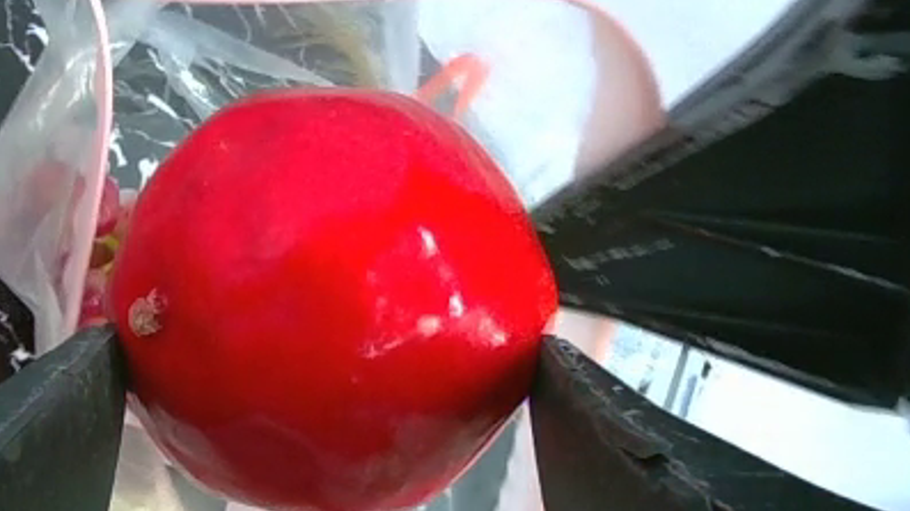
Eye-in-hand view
Prompt: Planning a pinch grasp on the smooth red fruit: how wide is it?
A) 32 millimetres
B) 70 millimetres
Response: B

